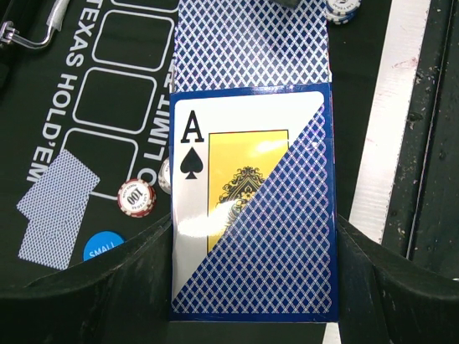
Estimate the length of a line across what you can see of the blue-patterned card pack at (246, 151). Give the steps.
True size ≈ 6.2 cm
Edge pixels: (170, 151), (332, 151)
Size in pixels = 332 - 170 = 162 px
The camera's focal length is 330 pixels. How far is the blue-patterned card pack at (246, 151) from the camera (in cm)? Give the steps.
Depth = focal length * true size / size in pixels = 330 * 6.2 / 162 = 12.6 cm
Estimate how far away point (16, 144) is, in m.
0.392
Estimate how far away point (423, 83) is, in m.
0.358
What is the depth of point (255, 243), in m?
0.120
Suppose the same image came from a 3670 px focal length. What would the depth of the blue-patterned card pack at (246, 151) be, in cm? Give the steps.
Depth = focal length * true size / size in pixels = 3670 * 6.2 / 162 = 140.5 cm
